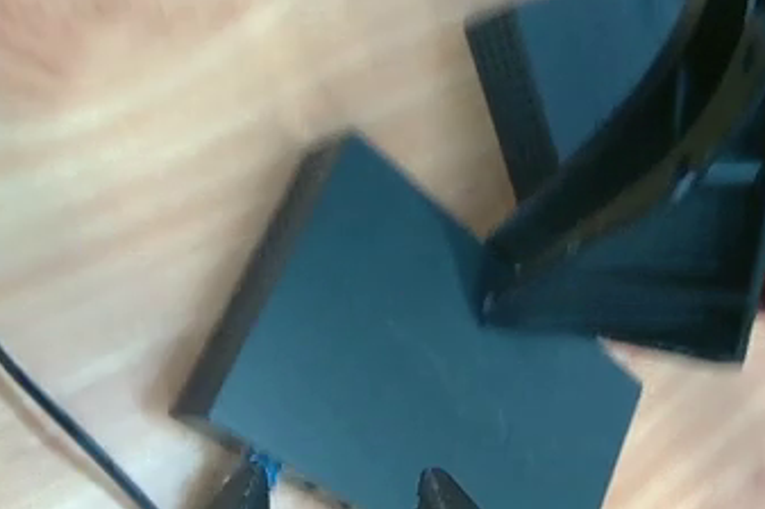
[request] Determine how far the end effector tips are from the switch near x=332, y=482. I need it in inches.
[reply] 4.4
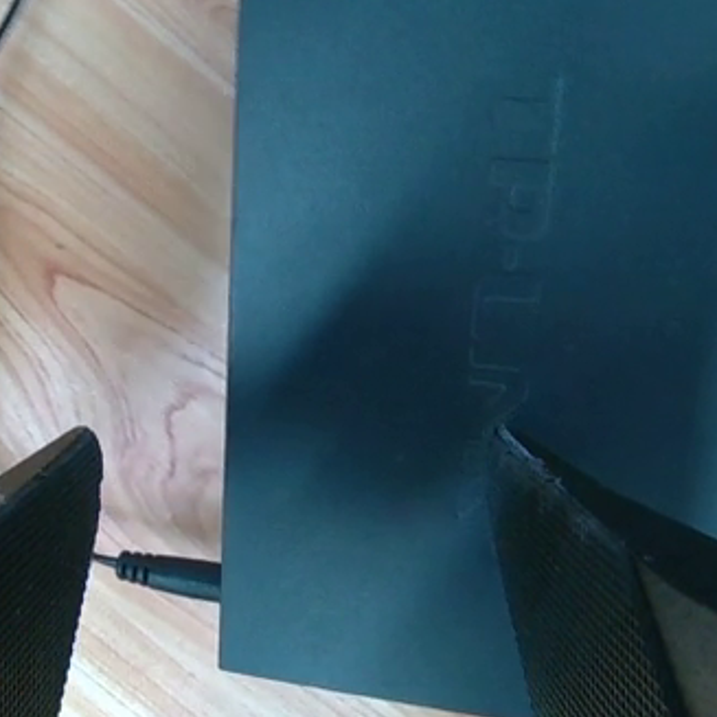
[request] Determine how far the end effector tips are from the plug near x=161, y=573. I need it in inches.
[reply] 2.1
